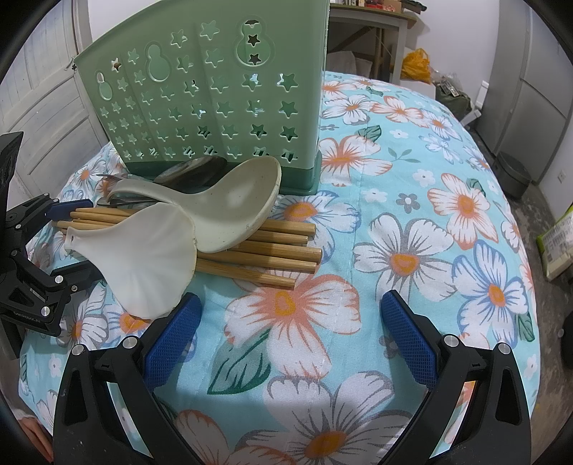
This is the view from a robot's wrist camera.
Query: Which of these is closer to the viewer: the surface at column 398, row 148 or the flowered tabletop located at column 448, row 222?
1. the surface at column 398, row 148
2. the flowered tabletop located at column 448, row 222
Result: 2
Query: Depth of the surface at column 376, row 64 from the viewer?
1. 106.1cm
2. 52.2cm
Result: 1
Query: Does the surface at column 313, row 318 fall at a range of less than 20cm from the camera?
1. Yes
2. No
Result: 1
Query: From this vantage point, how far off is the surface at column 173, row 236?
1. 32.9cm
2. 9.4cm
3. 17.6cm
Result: 2
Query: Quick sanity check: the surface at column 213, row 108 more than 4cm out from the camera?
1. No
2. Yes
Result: 2
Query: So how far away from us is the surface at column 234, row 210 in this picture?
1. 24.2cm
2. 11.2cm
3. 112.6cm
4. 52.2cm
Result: 2
